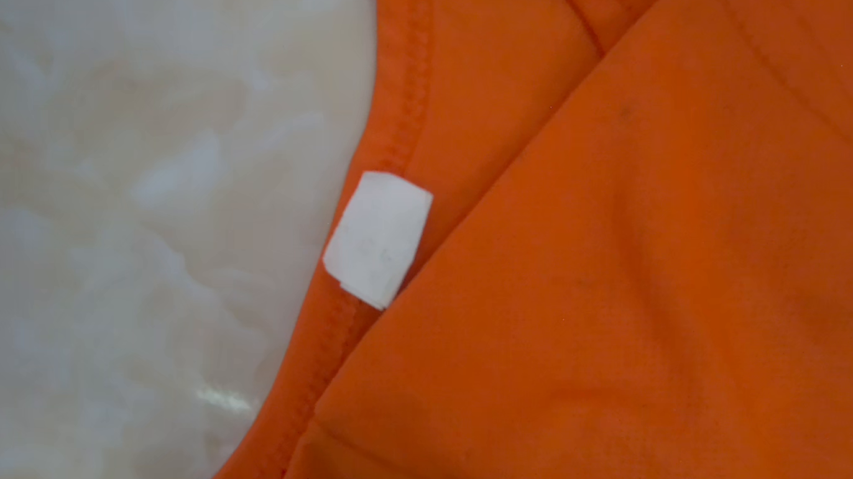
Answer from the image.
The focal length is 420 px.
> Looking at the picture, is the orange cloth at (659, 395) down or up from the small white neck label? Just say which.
Down.
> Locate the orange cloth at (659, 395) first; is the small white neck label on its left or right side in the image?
Left.
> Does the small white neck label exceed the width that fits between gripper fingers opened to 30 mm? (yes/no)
No.
